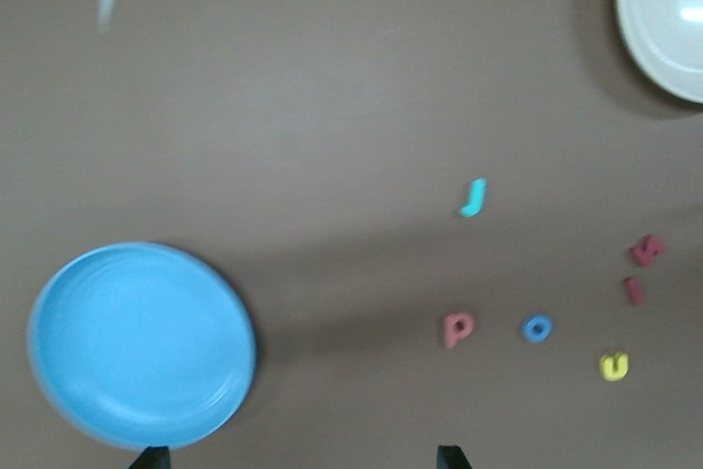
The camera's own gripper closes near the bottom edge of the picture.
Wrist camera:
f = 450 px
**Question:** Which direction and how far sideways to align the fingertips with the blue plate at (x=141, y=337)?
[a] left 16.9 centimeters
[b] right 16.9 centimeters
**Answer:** [a]

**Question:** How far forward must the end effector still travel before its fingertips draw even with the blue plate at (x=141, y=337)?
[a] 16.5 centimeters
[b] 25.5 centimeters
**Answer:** [b]

